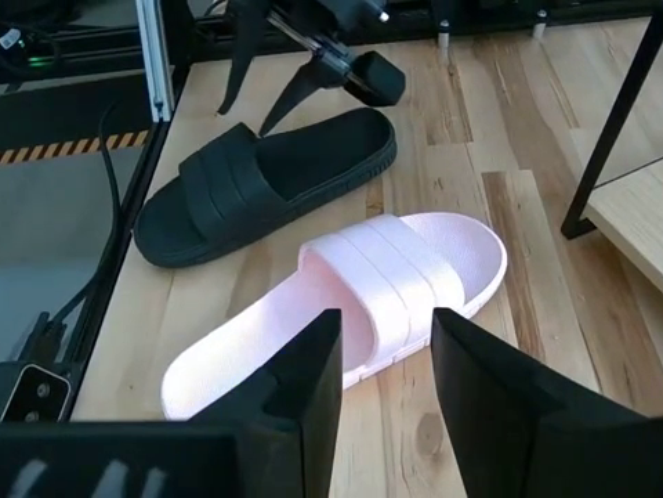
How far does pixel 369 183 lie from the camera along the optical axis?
406 millimetres

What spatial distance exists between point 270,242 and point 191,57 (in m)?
0.318

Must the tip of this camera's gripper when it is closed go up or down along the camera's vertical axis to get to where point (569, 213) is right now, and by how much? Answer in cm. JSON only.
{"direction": "up", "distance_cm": 4.6}

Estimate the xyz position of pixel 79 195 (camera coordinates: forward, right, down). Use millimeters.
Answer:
(458, -253, -53)

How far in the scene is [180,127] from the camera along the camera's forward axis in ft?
1.627

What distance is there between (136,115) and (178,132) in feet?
0.235

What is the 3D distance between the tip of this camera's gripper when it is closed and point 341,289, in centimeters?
17.9

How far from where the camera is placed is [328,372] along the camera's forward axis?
2.94 inches

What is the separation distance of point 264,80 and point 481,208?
301 millimetres

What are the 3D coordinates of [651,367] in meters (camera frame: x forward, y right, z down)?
(0.278, 0.207, 0.076)

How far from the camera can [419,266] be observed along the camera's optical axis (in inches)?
11.16

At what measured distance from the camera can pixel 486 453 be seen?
7.3cm

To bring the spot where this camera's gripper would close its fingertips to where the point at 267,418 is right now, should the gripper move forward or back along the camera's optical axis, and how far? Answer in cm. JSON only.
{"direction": "back", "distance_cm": 5.1}

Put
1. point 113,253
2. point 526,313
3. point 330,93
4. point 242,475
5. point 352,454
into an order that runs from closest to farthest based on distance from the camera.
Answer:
point 242,475, point 352,454, point 526,313, point 113,253, point 330,93

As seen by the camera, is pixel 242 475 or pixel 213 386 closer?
pixel 242 475

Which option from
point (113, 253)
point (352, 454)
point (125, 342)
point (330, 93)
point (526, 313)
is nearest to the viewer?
point (352, 454)

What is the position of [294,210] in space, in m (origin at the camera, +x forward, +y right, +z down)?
(0.381, -0.030, -0.032)

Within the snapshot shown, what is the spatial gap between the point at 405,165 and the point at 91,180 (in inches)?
12.51

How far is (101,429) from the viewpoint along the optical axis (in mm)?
35

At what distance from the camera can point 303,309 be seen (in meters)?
0.312

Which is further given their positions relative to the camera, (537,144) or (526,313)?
(537,144)

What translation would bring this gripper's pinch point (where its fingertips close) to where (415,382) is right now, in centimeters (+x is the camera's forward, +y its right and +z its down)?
(18.7, 4.1, 7.0)

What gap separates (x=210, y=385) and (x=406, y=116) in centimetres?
31.4

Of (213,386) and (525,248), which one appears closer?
(213,386)

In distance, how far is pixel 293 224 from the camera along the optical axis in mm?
393

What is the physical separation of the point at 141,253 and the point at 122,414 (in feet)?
0.414

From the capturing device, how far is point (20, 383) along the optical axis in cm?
28.4
